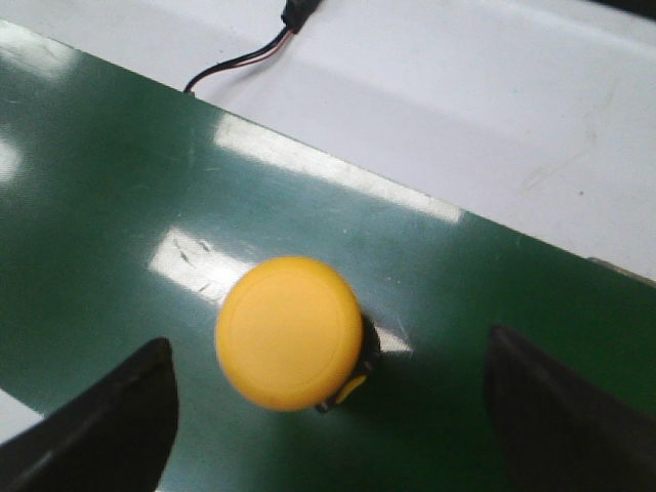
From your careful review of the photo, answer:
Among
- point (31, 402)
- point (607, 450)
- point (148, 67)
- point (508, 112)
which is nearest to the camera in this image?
point (607, 450)

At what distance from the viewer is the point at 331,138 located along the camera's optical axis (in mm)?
295

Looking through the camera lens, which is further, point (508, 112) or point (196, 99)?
point (508, 112)

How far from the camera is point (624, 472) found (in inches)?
2.54

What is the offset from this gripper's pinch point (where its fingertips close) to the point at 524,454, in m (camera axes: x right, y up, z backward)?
(0.035, -0.010, 0.020)

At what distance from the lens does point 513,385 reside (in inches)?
3.90

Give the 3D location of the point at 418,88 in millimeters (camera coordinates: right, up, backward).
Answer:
(56, 86, -299)

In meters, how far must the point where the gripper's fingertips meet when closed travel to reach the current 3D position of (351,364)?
0.009

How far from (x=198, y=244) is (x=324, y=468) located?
0.331 feet

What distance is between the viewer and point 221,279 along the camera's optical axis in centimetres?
20.8

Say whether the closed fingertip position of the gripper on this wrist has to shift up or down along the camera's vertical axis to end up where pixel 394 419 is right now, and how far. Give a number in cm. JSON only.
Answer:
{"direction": "down", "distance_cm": 3.6}

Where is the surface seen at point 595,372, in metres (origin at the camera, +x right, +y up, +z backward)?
(0.097, -0.050, -0.183)

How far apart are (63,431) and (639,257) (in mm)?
268

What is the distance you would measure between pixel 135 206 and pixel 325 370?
137mm

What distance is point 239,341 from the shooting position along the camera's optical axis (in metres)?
0.13

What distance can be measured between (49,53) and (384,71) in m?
0.18

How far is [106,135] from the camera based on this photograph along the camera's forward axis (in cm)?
23.2

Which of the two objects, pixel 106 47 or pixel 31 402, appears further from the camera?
pixel 106 47

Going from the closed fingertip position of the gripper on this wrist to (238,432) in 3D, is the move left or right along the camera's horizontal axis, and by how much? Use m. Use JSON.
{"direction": "left", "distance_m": 0.035}

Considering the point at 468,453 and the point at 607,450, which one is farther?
the point at 468,453

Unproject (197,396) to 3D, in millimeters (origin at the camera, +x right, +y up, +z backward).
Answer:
(-49, -63, -197)

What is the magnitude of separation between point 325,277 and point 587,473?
0.236 feet

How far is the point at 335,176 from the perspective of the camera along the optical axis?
0.21 metres

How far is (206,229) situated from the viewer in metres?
0.21

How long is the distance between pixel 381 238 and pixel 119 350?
11.5 cm

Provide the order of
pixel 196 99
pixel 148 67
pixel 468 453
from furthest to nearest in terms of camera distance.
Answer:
pixel 148 67 > pixel 196 99 > pixel 468 453

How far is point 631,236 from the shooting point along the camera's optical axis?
0.854ft
